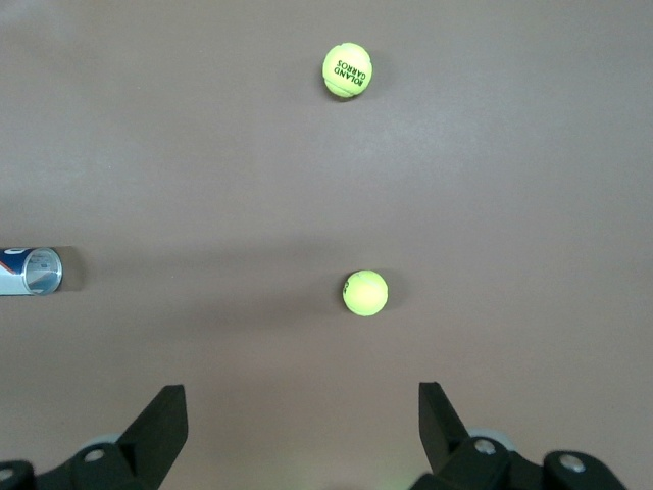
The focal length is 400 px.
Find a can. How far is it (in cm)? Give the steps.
Position in the image: (31, 271)
Endpoints: (31, 248), (31, 294)
Size in pixels = 294 - 248 = 46 px
Actual size ≈ 6.8 cm
Depth = focal length * actual size / size in pixels = 400 * 6.8 / 46 = 59.1 cm
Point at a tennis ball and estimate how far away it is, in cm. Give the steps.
Position in the image: (348, 65)
Endpoints: (339, 45), (355, 94)
Size in pixels = sqrt((355 - 339)^2 + (94 - 45)^2) = 52 px
Actual size ≈ 6.7 cm
Depth = focal length * actual size / size in pixels = 400 * 6.7 / 52 = 51.5 cm
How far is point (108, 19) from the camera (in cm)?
57.8
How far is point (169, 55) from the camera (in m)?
0.58
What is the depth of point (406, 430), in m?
0.67
